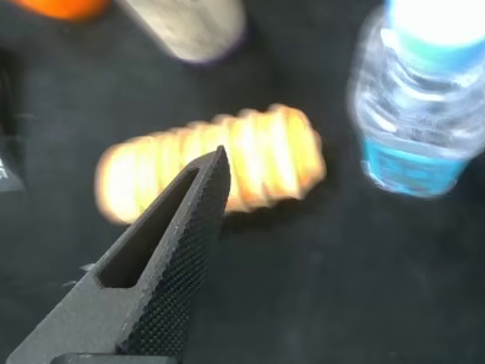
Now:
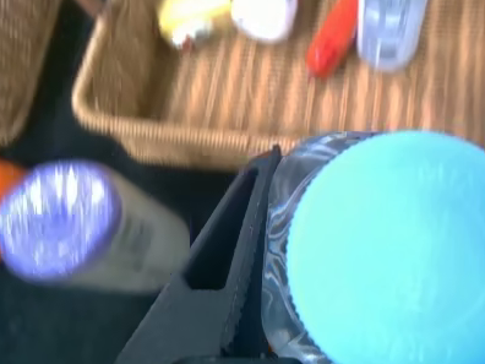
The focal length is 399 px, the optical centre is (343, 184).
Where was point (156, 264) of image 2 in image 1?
[209, 10]
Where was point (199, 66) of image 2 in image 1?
out of view
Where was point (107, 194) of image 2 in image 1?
out of view
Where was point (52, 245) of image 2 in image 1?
out of view
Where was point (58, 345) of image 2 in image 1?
[113, 107]
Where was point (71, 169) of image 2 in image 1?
out of view
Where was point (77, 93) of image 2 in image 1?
out of view
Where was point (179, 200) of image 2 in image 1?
out of view
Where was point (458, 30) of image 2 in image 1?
out of view
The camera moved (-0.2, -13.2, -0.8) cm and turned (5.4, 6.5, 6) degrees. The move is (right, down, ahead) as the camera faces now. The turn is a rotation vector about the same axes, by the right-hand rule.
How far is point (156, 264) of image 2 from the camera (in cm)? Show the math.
In image 1: (209, 10)
Lens distortion: small
With the camera's turn undone = (209, 10) rotated by (-5.4, -6.5, -6) degrees = (146, 63)
Shift in y = 63 - 264 = -201 px
Pixels from centre = 63 - 184 = -121 px
Depth = (focal length × move down - pixels from centre × move ahead) / shift = (399 × (-13.2) - (-121) × (-0.8)) / (-201) = (-5266.8 - 96.8) / (-201) = -5363.6 / (-201) = 26.7 cm
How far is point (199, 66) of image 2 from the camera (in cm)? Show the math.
In image 1: out of view, so can't triangulate
Depth ≈ 35.6 cm
